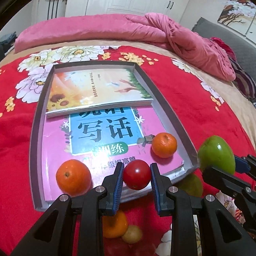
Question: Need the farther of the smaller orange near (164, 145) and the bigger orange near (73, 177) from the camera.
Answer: the smaller orange

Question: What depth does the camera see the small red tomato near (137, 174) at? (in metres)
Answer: approx. 0.10 m

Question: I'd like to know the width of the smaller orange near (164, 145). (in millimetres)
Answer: approx. 37 mm

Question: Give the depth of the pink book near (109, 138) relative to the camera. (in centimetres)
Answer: approx. 18 cm

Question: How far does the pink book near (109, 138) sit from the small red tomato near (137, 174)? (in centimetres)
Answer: approx. 9 cm

